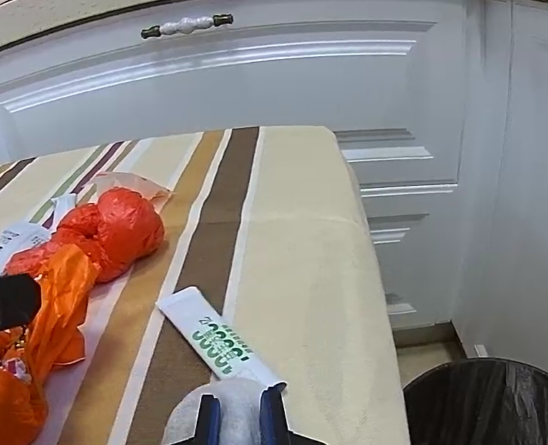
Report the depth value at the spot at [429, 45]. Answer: 0.578 m
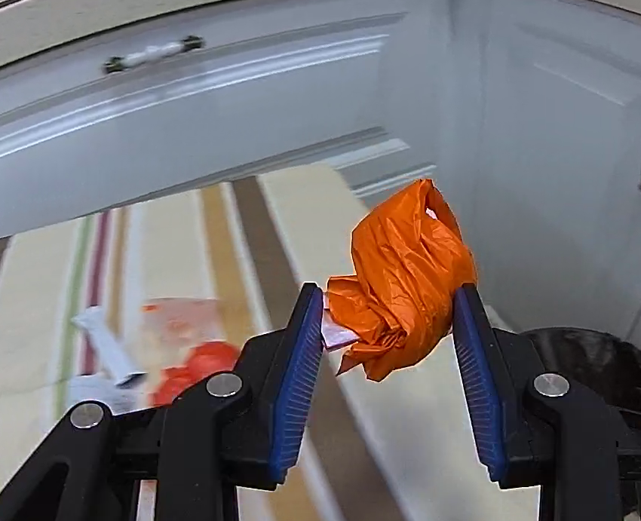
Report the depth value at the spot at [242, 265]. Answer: 0.360 m
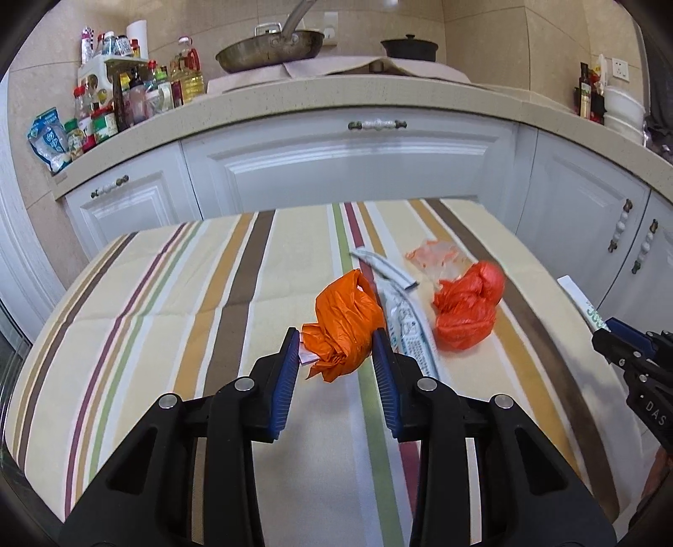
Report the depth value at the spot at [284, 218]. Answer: 0.398 m
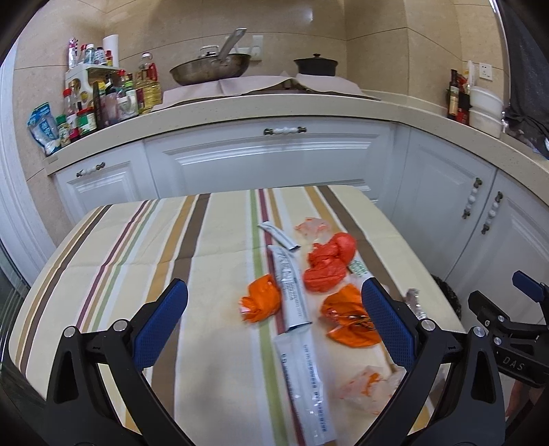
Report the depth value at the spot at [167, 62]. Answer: 0.731 m
